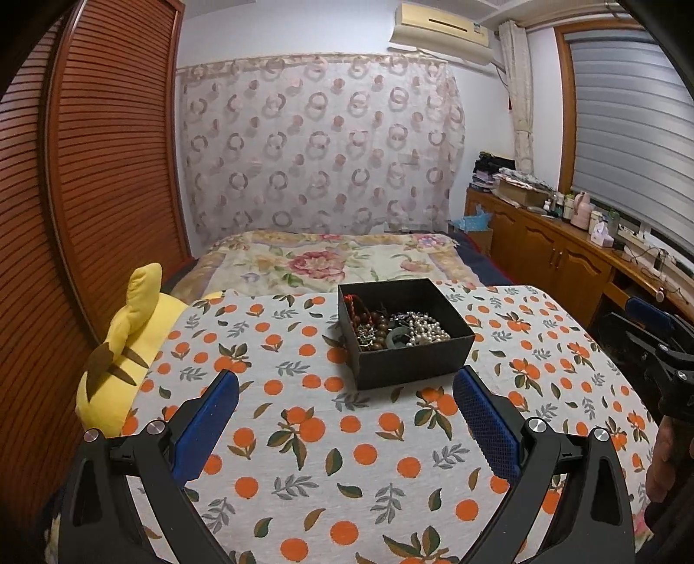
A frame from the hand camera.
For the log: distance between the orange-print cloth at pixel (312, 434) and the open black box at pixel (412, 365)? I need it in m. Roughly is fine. 0.12 m.
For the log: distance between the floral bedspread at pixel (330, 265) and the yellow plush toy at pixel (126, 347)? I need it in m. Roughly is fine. 0.90 m.
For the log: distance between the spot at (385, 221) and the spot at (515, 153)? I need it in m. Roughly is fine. 1.34 m.
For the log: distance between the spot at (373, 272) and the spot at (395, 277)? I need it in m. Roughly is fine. 0.10 m.
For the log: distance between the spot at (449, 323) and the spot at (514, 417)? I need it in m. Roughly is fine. 0.25 m.
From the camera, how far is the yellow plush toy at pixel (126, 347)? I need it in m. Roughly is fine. 0.40 m.
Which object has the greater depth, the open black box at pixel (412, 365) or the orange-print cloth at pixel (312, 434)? The open black box.
